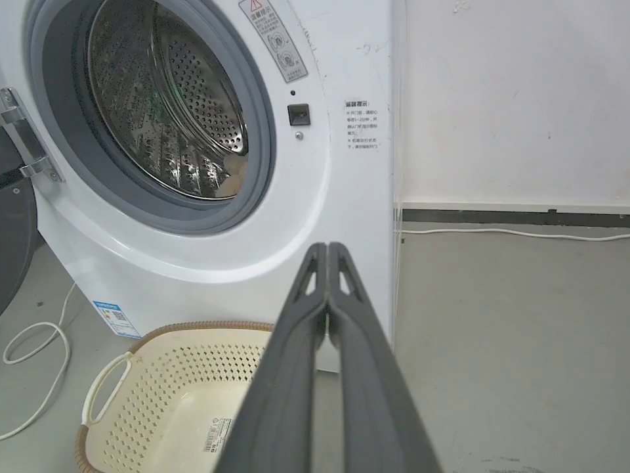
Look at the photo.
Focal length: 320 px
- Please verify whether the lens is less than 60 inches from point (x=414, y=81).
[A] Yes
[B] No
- A
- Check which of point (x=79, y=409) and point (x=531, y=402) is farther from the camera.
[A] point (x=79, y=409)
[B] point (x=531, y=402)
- A
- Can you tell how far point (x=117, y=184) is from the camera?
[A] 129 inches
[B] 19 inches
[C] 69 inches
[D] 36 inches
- B
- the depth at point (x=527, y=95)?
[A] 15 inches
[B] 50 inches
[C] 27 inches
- C
